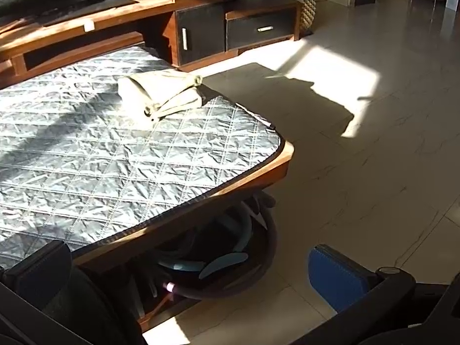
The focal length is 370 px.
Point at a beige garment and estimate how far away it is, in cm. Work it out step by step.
Position in the image: (153, 96)
Opposite edges: (123, 102), (196, 88)
Size in the image = √((196 − 123)² + (102 − 88)²) = 74 px
Physical size ≈ 16.6 cm
Depth = focal length × physical size ÷ size in the image = 370 × 16.6 ÷ 74 = 83.0 cm
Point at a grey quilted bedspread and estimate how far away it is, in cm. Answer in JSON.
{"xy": [45, 158], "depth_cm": 69.4}
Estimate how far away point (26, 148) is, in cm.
72.5
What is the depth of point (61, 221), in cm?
56.2
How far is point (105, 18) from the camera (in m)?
1.460
